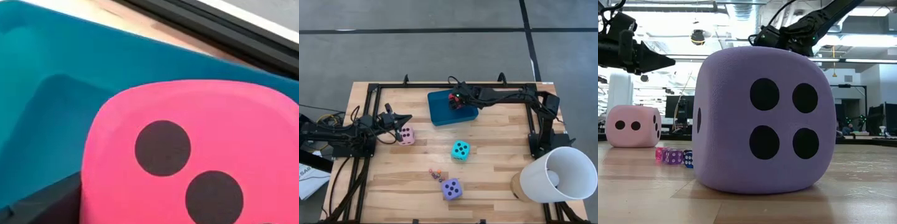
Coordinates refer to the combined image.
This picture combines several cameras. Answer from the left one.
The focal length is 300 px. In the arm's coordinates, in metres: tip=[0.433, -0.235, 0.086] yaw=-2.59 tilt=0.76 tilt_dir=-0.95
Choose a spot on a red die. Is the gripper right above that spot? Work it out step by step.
Red die: at (206, 198)
Spot straight below the gripper: (202, 181)
Offset right in the image ≈ 0.001 m
Offset up in the image ≈ -0.010 m
Image right, in the arm's axes = (cos(yaw), sin(yaw)) = (cos(-2.59), sin(-2.59)) = (-0.852, -0.524)
Image up, in the arm's axes = (-sin(yaw), cos(yaw)) = (0.524, -0.852)
Move = offset right × image right + offset up × image up = 0.001 × (-0.852, -0.524) + (-0.010) × (0.524, -0.852) = (-0.006, 0.008) m
New position = tip + move = (0.433, -0.235) + (-0.006, 0.008) = (0.427, -0.227) m
Length of the move = √((-0.006)² + 0.008²) = 0.010 m
Lined up (within 0.02 m)? 0.010 < 0.02, so yes
